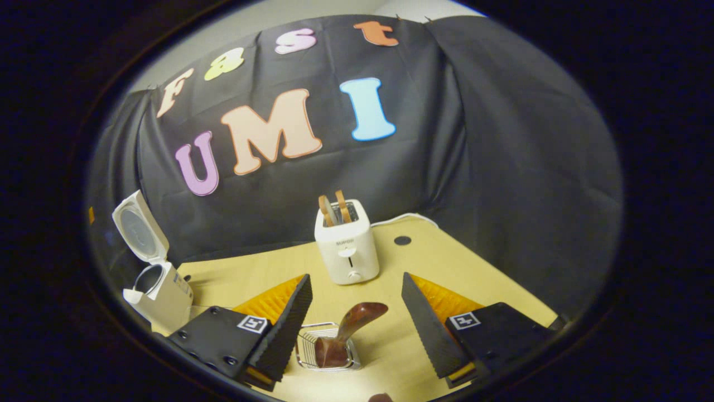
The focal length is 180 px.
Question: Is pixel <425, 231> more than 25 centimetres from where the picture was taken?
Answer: Yes

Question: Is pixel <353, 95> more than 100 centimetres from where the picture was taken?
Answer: No

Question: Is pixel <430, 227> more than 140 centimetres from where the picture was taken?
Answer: No

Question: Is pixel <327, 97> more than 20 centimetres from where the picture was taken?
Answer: Yes

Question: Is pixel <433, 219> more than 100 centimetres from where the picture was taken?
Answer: No

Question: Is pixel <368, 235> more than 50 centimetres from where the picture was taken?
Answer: No

